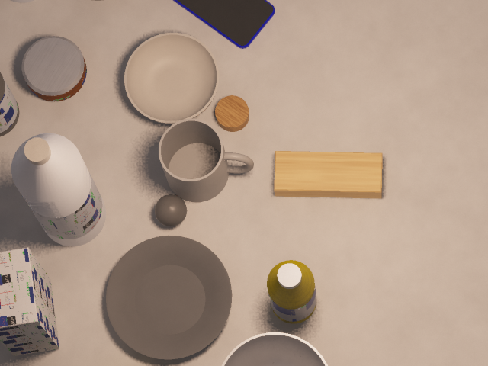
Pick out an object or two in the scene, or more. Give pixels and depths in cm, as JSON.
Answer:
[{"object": "can", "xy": [54, 69], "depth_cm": 266.9}, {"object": "bottle", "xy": [59, 189], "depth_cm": 240.4}]

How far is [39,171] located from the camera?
2375 millimetres

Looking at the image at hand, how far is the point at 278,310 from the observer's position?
2539 mm

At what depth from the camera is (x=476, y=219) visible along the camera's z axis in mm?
2617

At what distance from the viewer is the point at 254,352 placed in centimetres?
255.8

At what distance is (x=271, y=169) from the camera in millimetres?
2651

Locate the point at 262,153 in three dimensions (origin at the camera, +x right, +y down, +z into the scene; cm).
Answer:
(2.5, -3.9, 265.7)

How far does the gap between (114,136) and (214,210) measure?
0.172m

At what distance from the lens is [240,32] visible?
2.696 m

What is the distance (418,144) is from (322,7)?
23.5 cm

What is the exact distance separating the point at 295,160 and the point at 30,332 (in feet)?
1.385

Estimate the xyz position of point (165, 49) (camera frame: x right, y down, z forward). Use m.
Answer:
(-0.107, -0.181, 2.689)

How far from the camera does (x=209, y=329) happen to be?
8.477ft

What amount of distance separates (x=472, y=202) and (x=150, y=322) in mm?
454

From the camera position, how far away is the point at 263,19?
2699 millimetres
